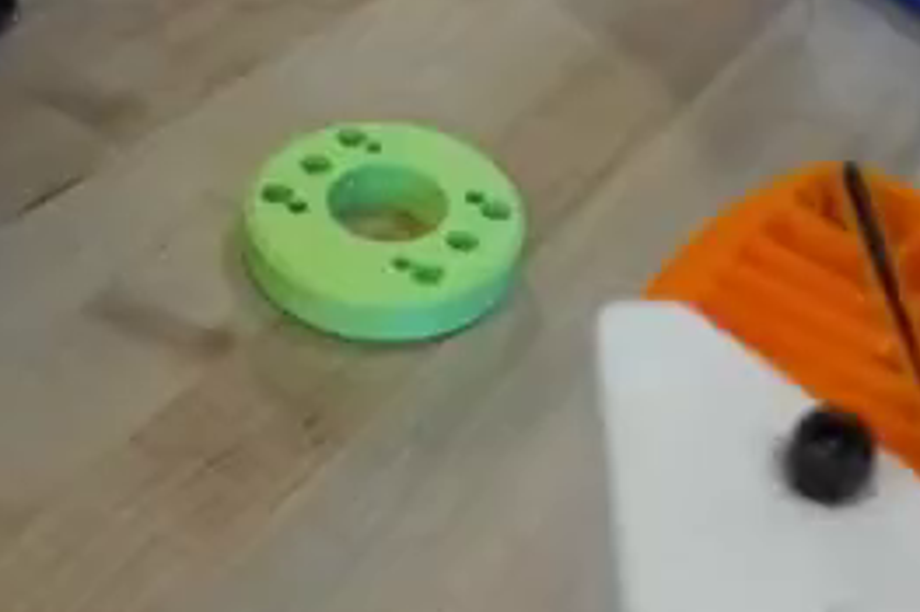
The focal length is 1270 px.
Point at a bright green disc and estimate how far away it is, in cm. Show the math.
Location: (383, 204)
Edge pixels: (246, 232), (522, 232)
Size in pixels = 522 - 246 = 276 px
Actual size ≈ 8.5 cm
Depth = focal length × actual size / size in pixels = 1270 × 8.5 / 276 = 39.1 cm
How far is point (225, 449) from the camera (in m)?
0.344
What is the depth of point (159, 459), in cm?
33.8
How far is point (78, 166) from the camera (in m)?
0.426
